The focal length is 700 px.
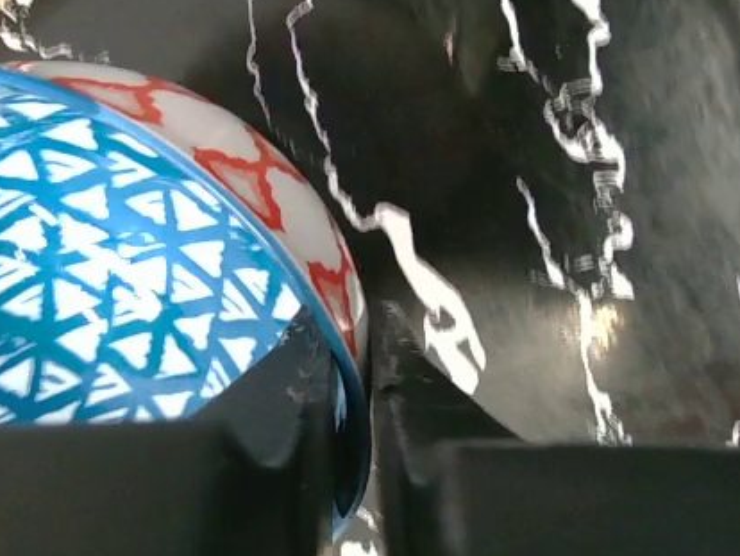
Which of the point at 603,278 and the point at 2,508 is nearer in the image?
the point at 2,508

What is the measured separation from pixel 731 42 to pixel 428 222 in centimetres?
7.1

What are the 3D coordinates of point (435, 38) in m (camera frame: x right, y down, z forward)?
(0.014, -0.050, 0.142)

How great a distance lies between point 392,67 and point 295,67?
0.91 inches

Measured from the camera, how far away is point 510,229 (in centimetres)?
15.4

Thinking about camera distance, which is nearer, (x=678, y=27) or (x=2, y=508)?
(x=2, y=508)

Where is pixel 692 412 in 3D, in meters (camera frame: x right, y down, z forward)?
(0.072, 0.030, 0.158)

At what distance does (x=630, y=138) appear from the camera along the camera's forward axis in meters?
0.137

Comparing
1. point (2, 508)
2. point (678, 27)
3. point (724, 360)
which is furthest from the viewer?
point (724, 360)

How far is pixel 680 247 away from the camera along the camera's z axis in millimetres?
143

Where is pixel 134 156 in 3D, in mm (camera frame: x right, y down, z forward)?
(-52, -27, 151)

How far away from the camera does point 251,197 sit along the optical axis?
4.31 inches

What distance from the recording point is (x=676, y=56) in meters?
0.128

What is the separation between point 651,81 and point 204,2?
99mm

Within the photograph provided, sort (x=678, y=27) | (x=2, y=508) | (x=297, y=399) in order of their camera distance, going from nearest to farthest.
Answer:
(x=2, y=508) < (x=297, y=399) < (x=678, y=27)

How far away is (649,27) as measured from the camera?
12.8cm

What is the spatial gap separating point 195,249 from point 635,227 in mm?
99

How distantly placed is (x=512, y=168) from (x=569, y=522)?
0.118m

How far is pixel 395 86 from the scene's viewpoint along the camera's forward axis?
0.490 feet

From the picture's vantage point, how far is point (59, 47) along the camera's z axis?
0.175m

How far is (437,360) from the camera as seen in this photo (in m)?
0.108

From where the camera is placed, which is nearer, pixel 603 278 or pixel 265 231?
pixel 265 231

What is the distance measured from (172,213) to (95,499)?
0.431 feet
